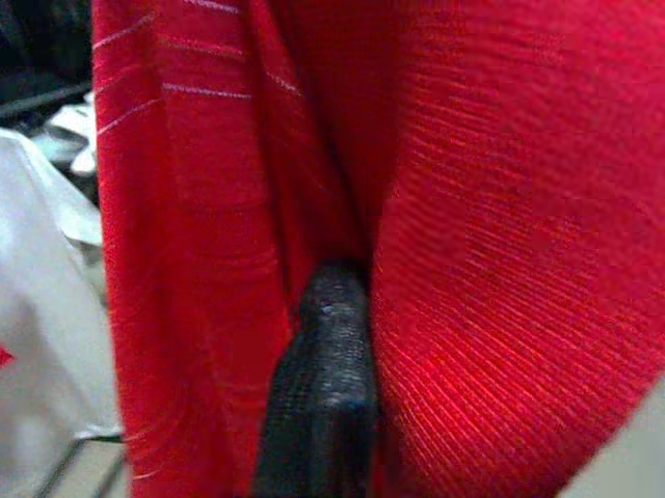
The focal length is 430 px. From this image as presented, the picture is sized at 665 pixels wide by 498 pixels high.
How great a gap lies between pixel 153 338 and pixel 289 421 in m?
0.054

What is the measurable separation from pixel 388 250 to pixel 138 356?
0.225 ft

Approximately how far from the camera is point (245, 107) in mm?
81

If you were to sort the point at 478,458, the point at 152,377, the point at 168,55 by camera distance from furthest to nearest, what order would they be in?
the point at 152,377 > the point at 168,55 > the point at 478,458

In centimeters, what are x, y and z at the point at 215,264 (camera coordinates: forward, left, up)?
(9.4, 2.7, -0.3)

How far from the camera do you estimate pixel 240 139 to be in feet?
0.274

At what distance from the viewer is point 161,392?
10.4 cm

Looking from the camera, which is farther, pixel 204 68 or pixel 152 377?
pixel 152 377

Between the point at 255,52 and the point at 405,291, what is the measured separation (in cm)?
5.2

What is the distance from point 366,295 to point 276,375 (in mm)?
21

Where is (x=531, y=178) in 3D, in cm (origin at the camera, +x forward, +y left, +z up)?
(5.4, -2.6, 0.9)

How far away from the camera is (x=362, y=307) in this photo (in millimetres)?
71

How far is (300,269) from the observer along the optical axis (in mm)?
95

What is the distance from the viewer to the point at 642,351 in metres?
0.053

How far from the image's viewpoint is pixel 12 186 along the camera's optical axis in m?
0.732

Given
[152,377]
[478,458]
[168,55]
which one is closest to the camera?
[478,458]

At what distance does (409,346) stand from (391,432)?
0.045 ft

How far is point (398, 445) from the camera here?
63mm

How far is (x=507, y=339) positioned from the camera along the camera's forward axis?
0.057 m

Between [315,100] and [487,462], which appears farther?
[315,100]

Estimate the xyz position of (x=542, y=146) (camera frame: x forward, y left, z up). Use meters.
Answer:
(0.053, -0.027, 0.013)

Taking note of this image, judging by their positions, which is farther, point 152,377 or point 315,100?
point 152,377

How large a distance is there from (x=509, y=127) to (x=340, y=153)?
0.118 ft
